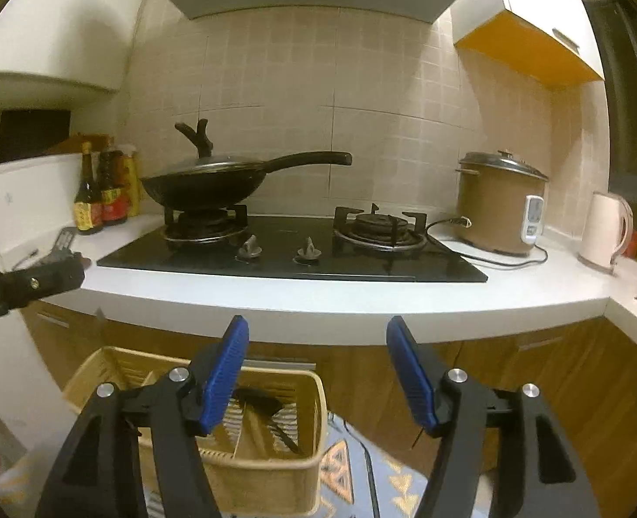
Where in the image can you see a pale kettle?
[604, 231]

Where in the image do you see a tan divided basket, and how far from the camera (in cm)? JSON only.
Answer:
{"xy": [273, 474], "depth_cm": 10.7}

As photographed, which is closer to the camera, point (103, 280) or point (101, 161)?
point (103, 280)

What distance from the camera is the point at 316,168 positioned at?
82.4cm

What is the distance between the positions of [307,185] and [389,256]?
0.454m

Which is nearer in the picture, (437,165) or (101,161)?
(101,161)

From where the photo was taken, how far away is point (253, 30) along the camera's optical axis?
0.645m

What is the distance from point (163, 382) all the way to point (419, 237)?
0.605 meters

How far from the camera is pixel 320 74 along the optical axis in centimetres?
71.5

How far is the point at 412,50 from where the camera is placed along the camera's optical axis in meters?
0.675

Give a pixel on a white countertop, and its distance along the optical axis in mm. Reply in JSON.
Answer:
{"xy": [364, 296], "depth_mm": 353}

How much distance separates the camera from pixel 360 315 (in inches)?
12.37

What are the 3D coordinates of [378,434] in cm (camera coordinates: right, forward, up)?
(11.6, 43.2, -34.0)

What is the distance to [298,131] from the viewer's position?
78.2 cm

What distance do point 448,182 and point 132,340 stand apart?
987 millimetres

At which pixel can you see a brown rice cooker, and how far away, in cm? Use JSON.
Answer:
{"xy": [498, 208], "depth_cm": 53.8}

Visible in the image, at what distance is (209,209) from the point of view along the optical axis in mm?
533

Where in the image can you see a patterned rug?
(364, 488)

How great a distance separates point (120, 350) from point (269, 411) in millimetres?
130

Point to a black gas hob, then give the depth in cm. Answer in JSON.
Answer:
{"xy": [286, 257], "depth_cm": 46.4}

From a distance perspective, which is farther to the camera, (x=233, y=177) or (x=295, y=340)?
(x=233, y=177)

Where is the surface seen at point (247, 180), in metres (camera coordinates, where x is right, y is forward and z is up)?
(-0.143, 0.515, 0.157)

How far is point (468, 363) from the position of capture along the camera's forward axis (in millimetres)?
380
